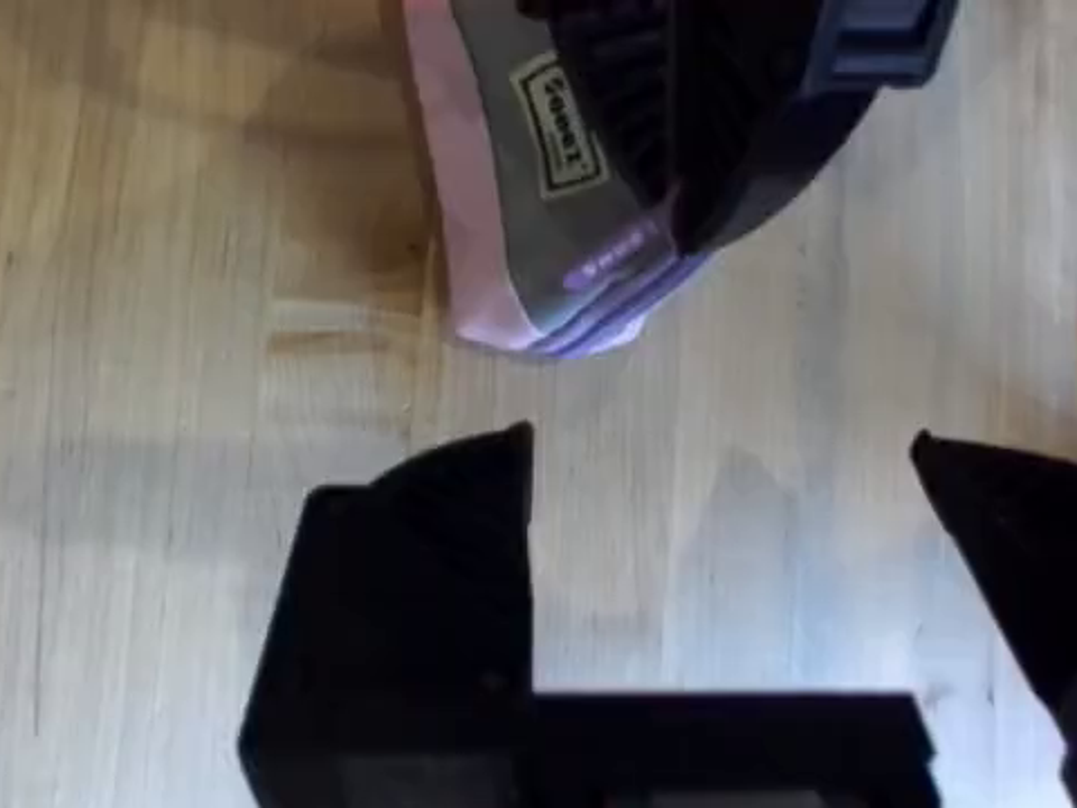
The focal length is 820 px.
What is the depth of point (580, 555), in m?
0.273
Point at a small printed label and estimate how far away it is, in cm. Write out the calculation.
Pixel: (568, 147)
Edge pixels: (534, 59), (578, 191)
Apparent size = sqrt((578 - 534)^2 + (191 - 59)^2) = 139 px
True size: about 3.7 cm
Distance = focal length * true size / apparent size = 820 * 3.7 / 139 = 21.8 cm
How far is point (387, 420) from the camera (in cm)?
26.1
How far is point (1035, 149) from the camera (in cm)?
34.7
